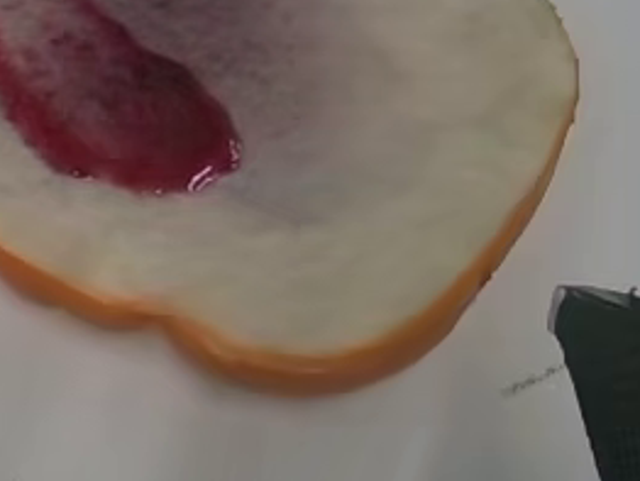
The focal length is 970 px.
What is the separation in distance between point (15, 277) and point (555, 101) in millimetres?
91

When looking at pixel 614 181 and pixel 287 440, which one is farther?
pixel 614 181

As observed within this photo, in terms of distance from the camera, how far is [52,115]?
0.504 feet

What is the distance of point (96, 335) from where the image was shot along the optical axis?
0.14 metres

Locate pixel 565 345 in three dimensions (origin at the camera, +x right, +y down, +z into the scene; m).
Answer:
(0.026, 0.011, 0.109)

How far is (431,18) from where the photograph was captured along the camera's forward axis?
174 mm

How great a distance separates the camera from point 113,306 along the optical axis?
0.444ft

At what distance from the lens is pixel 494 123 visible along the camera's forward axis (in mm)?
160

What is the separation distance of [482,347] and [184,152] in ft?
0.18

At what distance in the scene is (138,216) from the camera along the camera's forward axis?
0.471ft

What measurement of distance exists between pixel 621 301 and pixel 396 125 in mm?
65

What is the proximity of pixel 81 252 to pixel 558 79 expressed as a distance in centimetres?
8.3

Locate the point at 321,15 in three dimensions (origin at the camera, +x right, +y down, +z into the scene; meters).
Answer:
(0.000, -0.040, 0.173)

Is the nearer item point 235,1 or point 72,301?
point 72,301

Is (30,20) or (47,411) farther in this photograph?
(30,20)

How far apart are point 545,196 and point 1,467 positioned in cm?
9.7

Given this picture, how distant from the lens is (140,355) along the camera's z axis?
0.469 feet

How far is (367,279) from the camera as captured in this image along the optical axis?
0.14 m

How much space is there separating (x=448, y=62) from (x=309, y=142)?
0.098ft

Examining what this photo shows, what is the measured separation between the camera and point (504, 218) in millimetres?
149

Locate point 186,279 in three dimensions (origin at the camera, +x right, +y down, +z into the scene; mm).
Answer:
(-19, 6, 138)
